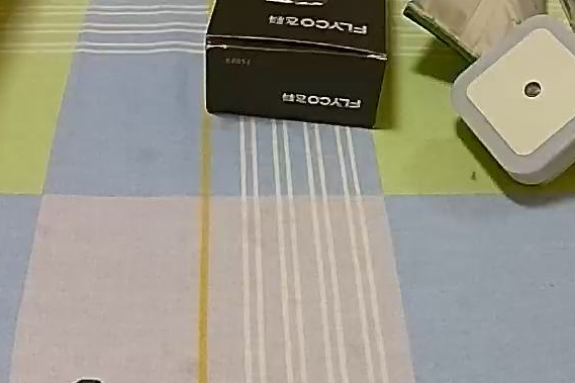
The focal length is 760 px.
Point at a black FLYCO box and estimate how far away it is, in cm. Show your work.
Location: (296, 31)
Edges: (214, 9), (386, 25)
Apparent size = √((386 − 214)² + (25 − 9)²) = 173 px
Real size ≈ 7.7 cm
Distance from the camera = focal length × real size ÷ apparent size = 760 × 7.7 ÷ 173 = 33.8 cm
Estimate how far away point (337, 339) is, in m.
0.273
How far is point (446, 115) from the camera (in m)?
0.363
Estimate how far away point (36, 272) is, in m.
0.271
